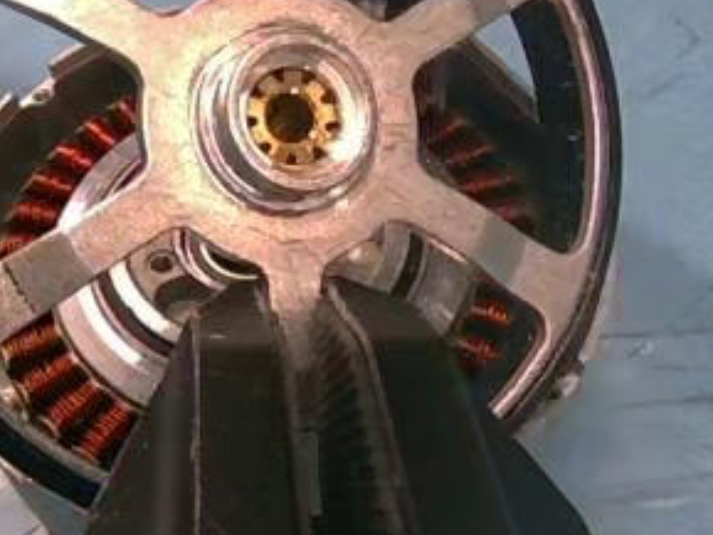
- Which of the spoked rotor located at (x=238, y=82) or the spot at pixel (x=102, y=371) is the shorter distance from the camera?
- The spoked rotor located at (x=238, y=82), it seems.
- Is the spot at pixel (x=284, y=30) nearer the camera than the spot at pixel (x=104, y=316), or is it the reverse?
- the spot at pixel (x=284, y=30)
- Work out which of the spot at pixel (x=462, y=8) and the spot at pixel (x=667, y=87) is closer to the camera.
- The spot at pixel (x=462, y=8) is closest.
- depth from camera for the spot at pixel (x=608, y=156)
- It's about 4.5 inches away.
- Could you work out the distance between the spot at pixel (x=102, y=371) and the spoked rotor located at (x=238, y=82)?
- Just about 2.0 inches.
